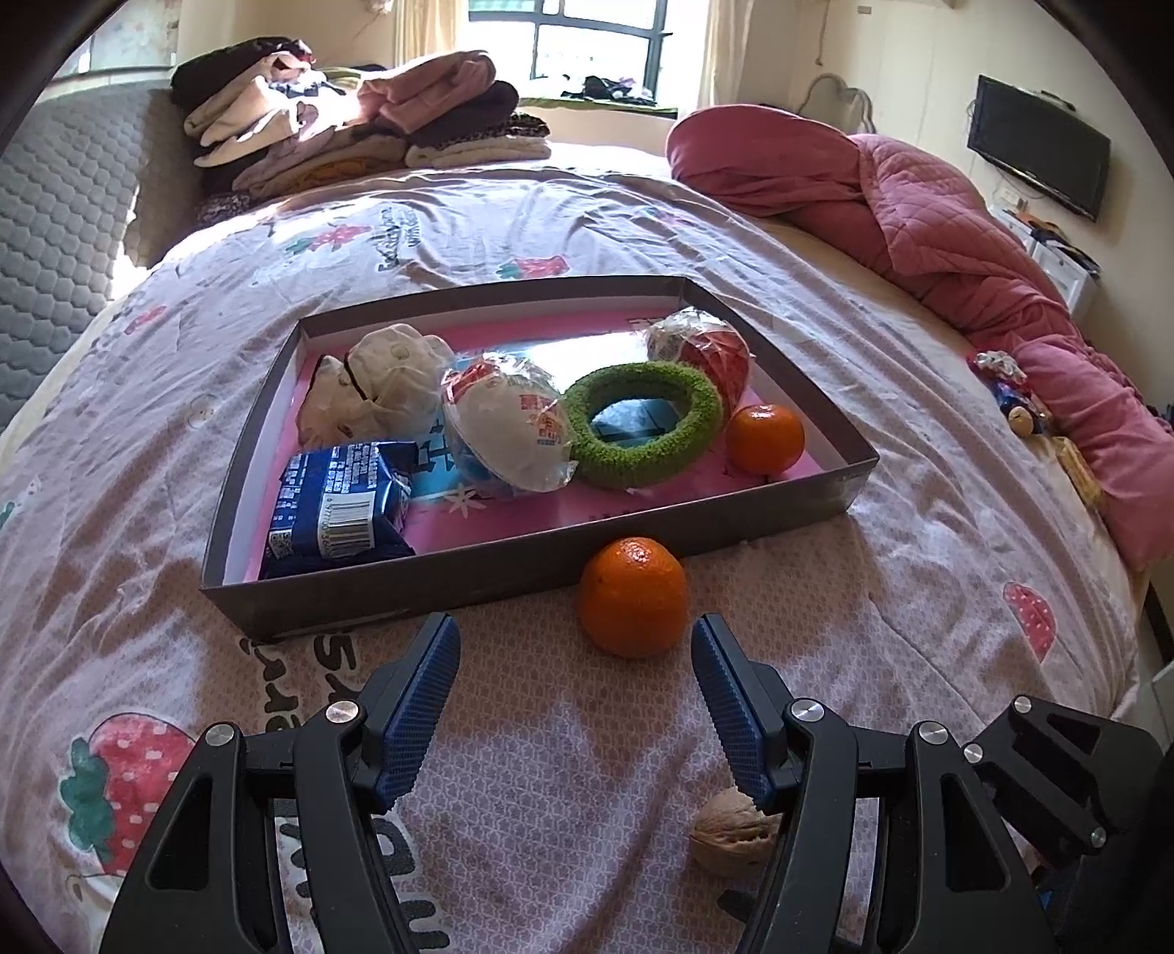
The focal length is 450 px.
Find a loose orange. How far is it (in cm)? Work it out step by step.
Position in the image: (633, 596)
Endpoints: (626, 537), (637, 658)
Apparent span = sqrt((637 - 626)^2 + (658 - 537)^2) = 121 px
Real span ≈ 4.0 cm
Distance from the camera = focal length * real span / apparent span = 450 * 4.0 / 121 = 14.9 cm
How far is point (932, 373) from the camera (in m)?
0.31
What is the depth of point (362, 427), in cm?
19.5
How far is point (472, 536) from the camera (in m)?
0.18
